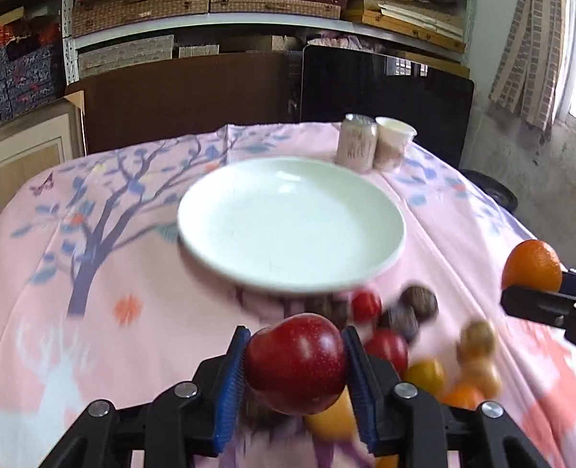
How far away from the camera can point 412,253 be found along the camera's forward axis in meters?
0.334

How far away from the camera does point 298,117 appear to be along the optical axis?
1174 mm

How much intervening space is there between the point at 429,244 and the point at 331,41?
45.26 inches

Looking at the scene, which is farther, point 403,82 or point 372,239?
point 403,82

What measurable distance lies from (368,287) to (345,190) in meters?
0.167

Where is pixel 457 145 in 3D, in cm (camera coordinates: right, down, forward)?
(93.6, -51.9, 140.2)

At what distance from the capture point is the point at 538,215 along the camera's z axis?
112.5 cm

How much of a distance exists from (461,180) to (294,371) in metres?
0.540

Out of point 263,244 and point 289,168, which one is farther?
point 289,168

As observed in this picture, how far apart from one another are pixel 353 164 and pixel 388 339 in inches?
13.75

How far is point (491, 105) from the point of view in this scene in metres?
1.228

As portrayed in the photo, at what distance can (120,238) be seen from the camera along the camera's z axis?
31.7cm

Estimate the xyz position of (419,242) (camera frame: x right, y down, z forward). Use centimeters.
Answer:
(16.7, 0.9, 35.0)

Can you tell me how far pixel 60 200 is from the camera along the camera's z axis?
1.266 ft

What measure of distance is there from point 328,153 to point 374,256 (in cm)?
30.0

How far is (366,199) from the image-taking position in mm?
386

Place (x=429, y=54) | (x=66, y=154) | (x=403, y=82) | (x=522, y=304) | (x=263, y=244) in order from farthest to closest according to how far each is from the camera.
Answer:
(x=429, y=54) → (x=403, y=82) → (x=66, y=154) → (x=263, y=244) → (x=522, y=304)

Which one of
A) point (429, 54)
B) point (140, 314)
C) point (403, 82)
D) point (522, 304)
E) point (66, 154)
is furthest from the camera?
point (429, 54)

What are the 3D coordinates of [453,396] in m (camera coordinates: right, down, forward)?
(0.117, 0.112, 0.160)

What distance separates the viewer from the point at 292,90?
1.141m

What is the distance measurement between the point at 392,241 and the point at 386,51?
4.555 feet

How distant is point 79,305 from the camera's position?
237mm

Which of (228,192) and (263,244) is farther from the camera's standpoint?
(228,192)
